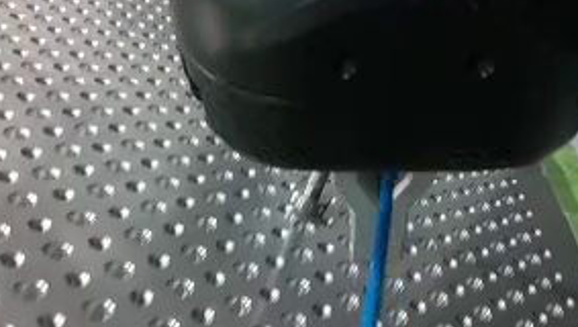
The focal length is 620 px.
Q1. What's the z-distance of point 1,276 from the camera?
A1. About 188 mm.

Q2. Along the viewing direction, how far away is point 154,62?
A2. About 358 mm.

Q3. Distance of point 50,234 from camera < 91 mm? True or false?
A3. False.

